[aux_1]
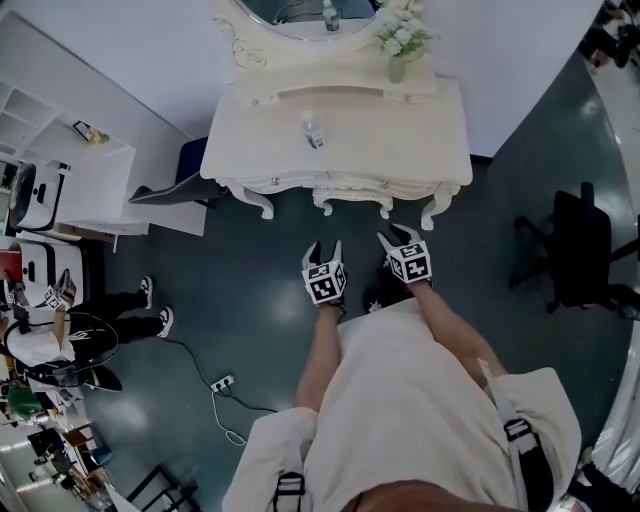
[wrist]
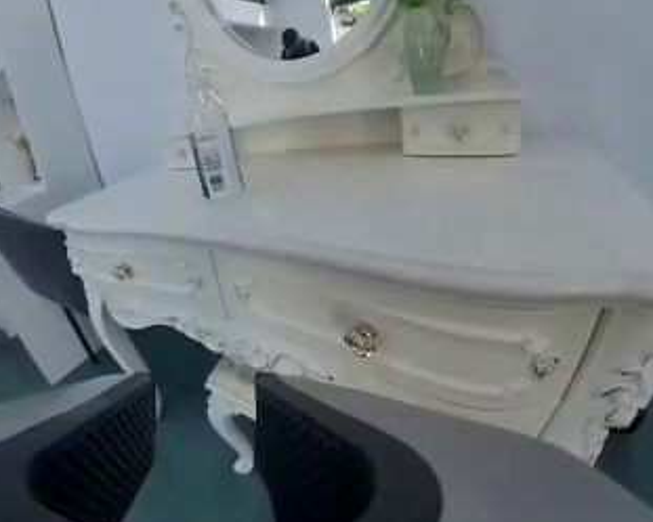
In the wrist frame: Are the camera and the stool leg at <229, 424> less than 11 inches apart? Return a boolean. false
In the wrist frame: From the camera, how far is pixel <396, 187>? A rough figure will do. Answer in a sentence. It's about 16 inches away.
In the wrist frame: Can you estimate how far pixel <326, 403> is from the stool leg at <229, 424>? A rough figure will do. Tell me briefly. Best guess: 28 inches.
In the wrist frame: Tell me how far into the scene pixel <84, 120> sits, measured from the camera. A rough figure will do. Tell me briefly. Maybe 35 inches.
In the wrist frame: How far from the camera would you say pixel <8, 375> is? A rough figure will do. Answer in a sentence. It's roughly 37 inches from the lens.
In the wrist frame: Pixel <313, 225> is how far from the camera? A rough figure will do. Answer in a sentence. It's about 13 inches away.
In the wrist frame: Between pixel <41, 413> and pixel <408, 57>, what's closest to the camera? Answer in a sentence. The closer one is pixel <41, 413>.
